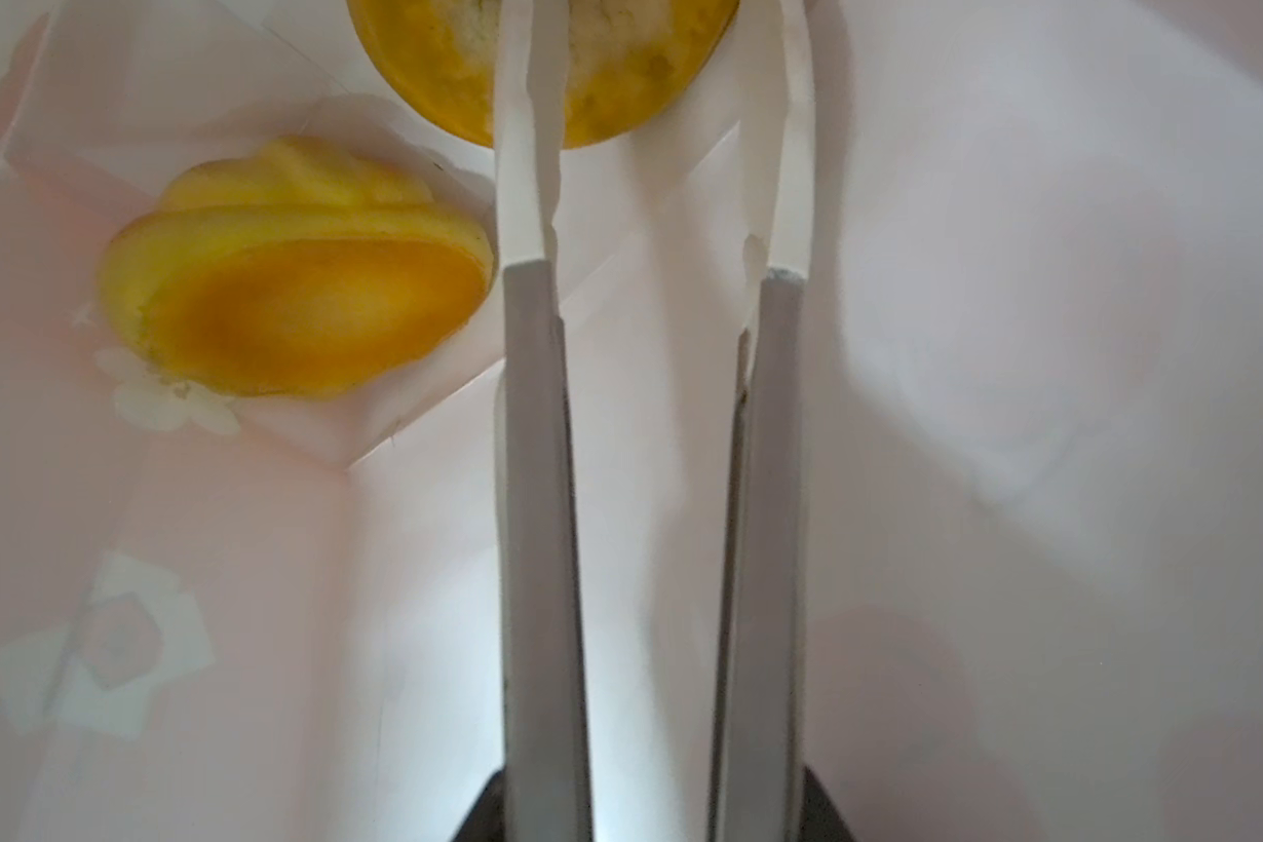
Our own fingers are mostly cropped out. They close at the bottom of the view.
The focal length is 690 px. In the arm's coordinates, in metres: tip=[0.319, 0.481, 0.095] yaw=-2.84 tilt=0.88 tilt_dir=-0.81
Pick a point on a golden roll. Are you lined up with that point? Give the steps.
Golden roll: pixel (300, 292)
Where the gripper would land if lowered straight down: (638, 801)
Gap right in the picture ≈ -0.105 m
Gap up in the picture ≈ 0.102 m
Picture right, in the arm's axes = (cos(yaw), sin(yaw)) = (cos(-2.84), sin(-2.84)) = (-0.955, -0.297)
Picture up, in the arm's axes = (-sin(yaw), cos(yaw)) = (0.297, -0.955)
Move = gap right × picture right + gap up × picture up = -0.105 × (-0.955, -0.297) + 0.102 × (0.297, -0.955) = (0.131, -0.066) m
New position = tip + move = (0.319, 0.481) + (0.131, -0.066) = (0.450, 0.415) m
Distance to move = √(0.131² + (-0.066)²) = 0.147 m
Lined up (within 0.02 m)? 0.147 ≥ 0.02, so no
